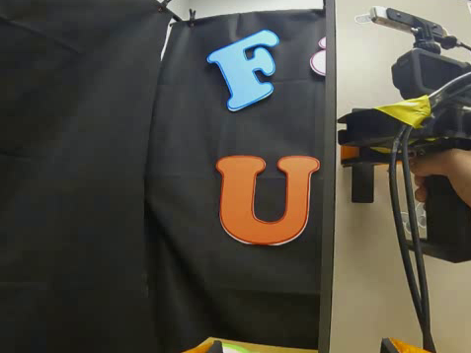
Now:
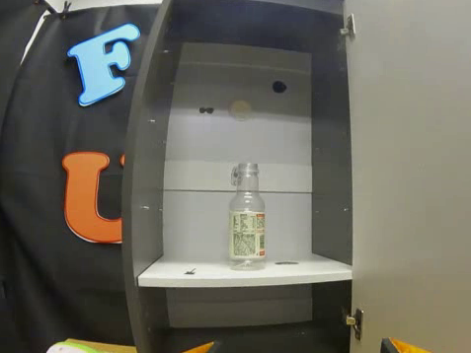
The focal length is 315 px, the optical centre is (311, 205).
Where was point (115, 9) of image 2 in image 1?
[245, 16]
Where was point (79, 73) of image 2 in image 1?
[223, 79]
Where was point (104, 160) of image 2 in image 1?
[260, 163]
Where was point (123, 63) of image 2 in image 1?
[268, 69]
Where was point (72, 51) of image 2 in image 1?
[212, 58]
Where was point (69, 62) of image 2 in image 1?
[211, 68]
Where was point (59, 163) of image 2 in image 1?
[214, 166]
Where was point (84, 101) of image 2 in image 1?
[233, 106]
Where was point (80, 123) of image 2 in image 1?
[232, 128]
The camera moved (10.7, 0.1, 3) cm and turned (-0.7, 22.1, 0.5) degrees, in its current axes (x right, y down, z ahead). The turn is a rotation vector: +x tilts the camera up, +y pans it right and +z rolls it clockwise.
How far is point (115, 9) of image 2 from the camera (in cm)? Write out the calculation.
Match in image 1: (245, 16)
Lens distortion: too large to triangulate
Depth: about 73.2 cm
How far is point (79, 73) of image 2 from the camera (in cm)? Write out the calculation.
Match in image 1: (223, 79)
Lens distortion: too large to triangulate
Depth: about 69.3 cm
